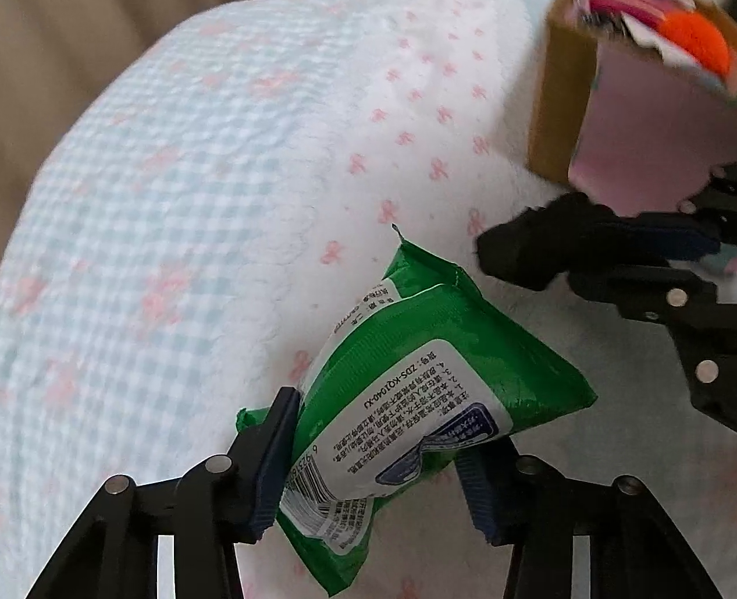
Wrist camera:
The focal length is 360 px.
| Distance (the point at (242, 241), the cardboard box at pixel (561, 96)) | 187 millimetres |
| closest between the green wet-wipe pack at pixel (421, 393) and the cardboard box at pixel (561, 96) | the green wet-wipe pack |
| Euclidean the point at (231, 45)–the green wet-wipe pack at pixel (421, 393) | 427 millimetres |
